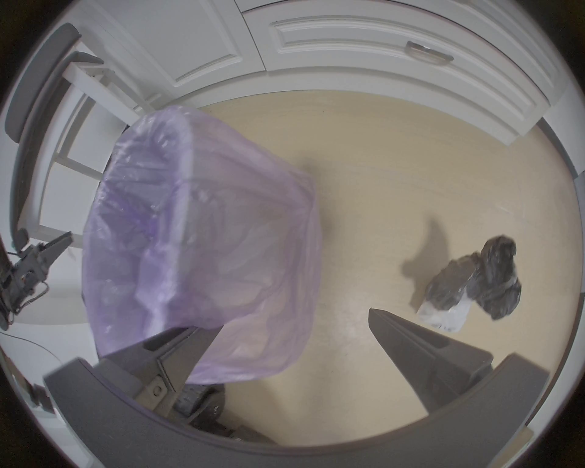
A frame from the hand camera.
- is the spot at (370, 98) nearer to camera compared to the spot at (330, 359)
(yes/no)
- no
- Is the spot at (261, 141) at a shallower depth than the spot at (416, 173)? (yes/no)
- no
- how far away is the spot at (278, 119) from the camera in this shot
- approx. 365 mm
